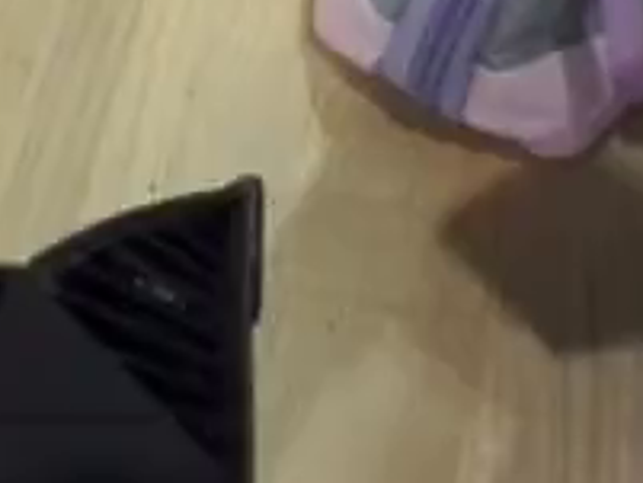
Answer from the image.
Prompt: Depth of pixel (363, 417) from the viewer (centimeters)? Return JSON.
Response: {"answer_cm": 24.6}

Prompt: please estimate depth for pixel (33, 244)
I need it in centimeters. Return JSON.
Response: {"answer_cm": 25.0}

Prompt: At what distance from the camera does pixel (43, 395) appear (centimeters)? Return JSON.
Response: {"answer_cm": 14.4}

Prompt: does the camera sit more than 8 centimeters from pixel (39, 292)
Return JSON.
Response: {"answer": true}

